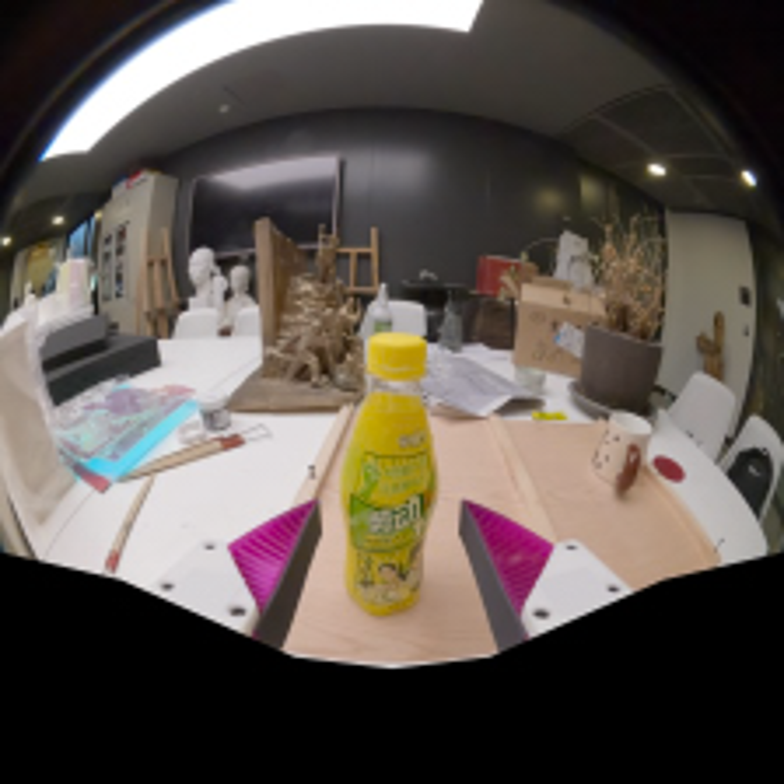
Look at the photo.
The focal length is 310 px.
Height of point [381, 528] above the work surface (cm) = 12.4
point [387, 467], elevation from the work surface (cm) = 16.4
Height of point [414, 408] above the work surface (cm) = 19.3
